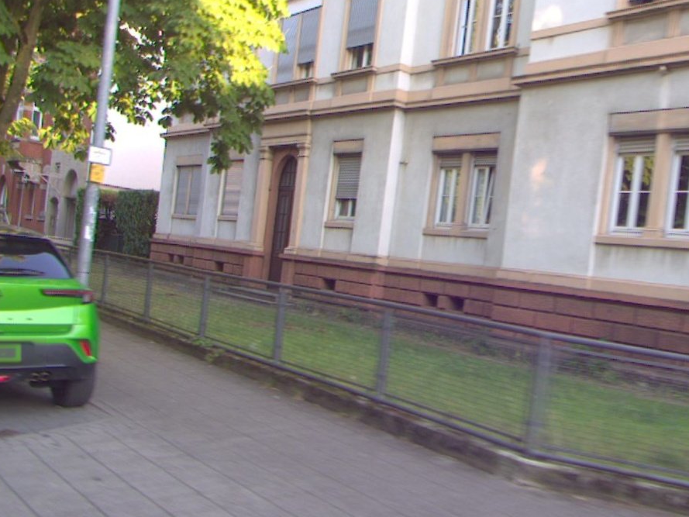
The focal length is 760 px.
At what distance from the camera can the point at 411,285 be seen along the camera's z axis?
16.4m

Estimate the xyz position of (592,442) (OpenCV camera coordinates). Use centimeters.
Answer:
(210, 152, 622)

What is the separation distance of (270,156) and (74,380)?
15.1m

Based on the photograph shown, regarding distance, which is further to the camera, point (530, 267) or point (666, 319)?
point (530, 267)

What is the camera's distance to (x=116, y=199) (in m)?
31.0

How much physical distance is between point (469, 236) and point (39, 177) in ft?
105

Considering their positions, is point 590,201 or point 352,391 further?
point 590,201

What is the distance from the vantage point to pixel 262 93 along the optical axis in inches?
550

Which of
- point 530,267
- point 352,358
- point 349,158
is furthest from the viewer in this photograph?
point 349,158

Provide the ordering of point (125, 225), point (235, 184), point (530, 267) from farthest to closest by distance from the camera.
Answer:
1. point (125, 225)
2. point (235, 184)
3. point (530, 267)

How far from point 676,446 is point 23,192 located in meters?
43.0

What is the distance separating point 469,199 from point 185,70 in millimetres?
6501

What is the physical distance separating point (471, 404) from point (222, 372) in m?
3.11

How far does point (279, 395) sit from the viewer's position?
810 centimetres

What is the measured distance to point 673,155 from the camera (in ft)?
35.6

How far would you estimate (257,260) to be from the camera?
2169cm

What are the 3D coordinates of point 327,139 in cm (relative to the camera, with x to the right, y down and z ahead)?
(-35, -278, 1939)

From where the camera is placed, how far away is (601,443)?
6.09 metres

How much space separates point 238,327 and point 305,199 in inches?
313

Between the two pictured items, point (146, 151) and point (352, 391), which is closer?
point (352, 391)

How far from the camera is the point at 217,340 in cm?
1008

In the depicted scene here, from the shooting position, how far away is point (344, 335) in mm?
12919

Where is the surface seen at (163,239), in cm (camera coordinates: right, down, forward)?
(-589, -59, 2768)
